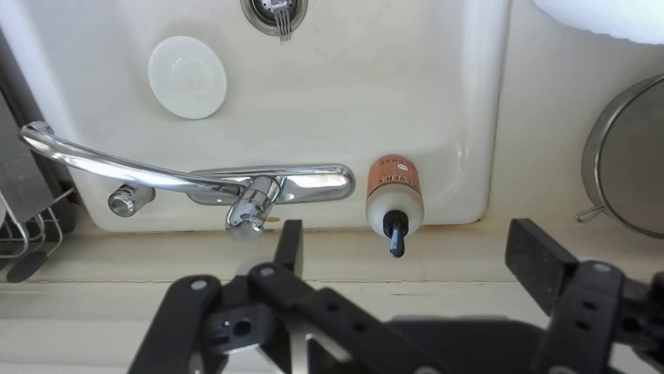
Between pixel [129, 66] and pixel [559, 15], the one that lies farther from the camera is pixel [129, 66].
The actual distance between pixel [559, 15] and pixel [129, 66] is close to 65 centimeters.
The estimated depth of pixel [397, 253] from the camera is 37 centimeters.
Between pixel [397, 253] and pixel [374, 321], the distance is 29 centimeters.
